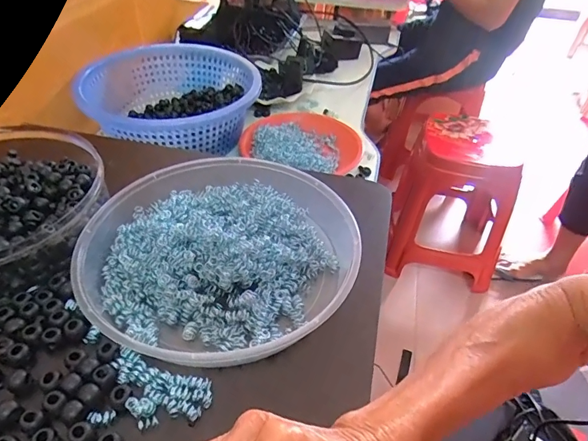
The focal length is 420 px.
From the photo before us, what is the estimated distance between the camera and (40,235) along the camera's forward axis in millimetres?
364

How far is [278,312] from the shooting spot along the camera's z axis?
342mm

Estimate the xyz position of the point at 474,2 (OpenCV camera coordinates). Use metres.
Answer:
(0.542, -0.654, 1.275)

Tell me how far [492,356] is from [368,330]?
9.6cm

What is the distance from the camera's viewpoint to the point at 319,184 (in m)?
0.427

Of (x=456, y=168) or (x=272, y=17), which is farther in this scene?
(x=456, y=168)

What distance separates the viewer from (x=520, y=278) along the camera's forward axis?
54.77 inches

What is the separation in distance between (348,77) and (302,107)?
185mm

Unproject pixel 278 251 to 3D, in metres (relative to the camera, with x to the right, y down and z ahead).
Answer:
(-0.014, 0.028, 0.375)

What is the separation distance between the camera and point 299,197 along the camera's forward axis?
445 mm

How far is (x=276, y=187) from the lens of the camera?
1.486 feet

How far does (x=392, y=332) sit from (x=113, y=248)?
119.2 centimetres

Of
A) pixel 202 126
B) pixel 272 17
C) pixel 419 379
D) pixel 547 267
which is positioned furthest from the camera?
pixel 547 267

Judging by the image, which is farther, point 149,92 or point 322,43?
point 322,43

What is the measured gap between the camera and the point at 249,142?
68.8 centimetres

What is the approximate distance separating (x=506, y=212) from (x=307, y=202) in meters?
0.945

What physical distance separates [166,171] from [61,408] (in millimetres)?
234

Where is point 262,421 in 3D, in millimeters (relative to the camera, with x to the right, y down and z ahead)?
(-16, 100, 210)

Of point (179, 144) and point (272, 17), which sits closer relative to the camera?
point (179, 144)

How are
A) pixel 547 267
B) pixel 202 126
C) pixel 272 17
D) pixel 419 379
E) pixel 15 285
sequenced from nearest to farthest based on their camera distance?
1. pixel 419 379
2. pixel 15 285
3. pixel 202 126
4. pixel 272 17
5. pixel 547 267

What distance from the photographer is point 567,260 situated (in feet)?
4.397

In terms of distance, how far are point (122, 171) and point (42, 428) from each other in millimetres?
311

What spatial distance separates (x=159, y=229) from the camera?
1.242ft
